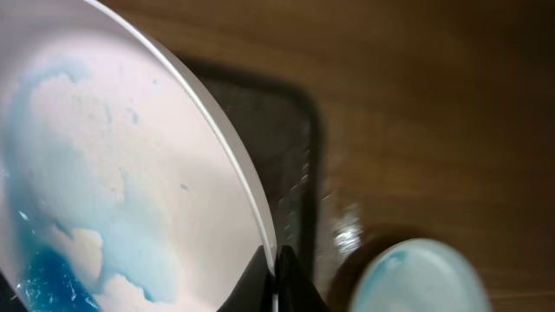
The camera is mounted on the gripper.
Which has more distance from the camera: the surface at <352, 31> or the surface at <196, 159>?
the surface at <352, 31>
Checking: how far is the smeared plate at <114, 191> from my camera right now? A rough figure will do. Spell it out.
four inches
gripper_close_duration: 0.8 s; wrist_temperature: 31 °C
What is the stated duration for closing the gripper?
The stated gripper closing duration is 0.8 s.
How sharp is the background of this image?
Blurry and out of focus.
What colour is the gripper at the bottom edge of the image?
The gripper is black.
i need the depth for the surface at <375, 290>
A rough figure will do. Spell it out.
twelve inches
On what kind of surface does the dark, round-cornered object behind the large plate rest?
It rests on a brown wooden surface.
